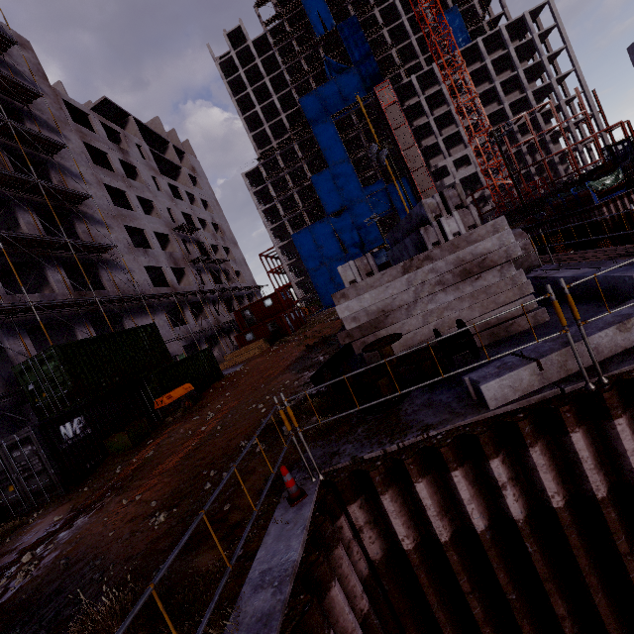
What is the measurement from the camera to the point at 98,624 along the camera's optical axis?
3.32 m

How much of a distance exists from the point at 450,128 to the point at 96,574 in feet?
246

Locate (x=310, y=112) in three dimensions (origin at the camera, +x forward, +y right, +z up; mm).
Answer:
(62562, -1271, 40372)

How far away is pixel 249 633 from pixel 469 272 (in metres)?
6.68

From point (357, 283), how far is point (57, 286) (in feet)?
69.9

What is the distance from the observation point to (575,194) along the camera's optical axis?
26922mm

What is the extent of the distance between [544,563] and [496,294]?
470 cm

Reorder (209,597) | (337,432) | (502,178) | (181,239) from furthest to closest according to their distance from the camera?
(502,178) > (181,239) > (337,432) > (209,597)

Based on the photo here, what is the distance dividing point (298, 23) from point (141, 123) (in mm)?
47354

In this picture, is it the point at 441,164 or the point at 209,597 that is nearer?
the point at 209,597

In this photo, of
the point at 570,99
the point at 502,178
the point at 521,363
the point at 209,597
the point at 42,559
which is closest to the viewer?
the point at 209,597

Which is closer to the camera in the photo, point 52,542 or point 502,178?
point 52,542

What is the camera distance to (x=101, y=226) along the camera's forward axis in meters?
25.7

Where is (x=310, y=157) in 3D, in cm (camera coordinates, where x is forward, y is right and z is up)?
(6125, -124, 3091)

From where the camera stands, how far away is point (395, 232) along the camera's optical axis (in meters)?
9.57

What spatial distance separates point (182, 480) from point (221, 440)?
6.15 ft

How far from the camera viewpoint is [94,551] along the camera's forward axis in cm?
579

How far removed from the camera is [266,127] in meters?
65.8

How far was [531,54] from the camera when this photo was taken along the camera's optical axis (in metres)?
60.4

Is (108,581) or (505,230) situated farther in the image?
(505,230)

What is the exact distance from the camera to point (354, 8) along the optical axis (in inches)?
2470

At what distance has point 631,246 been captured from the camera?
9.84m

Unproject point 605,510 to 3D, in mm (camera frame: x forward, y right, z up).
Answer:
(3934, 3583, -2403)
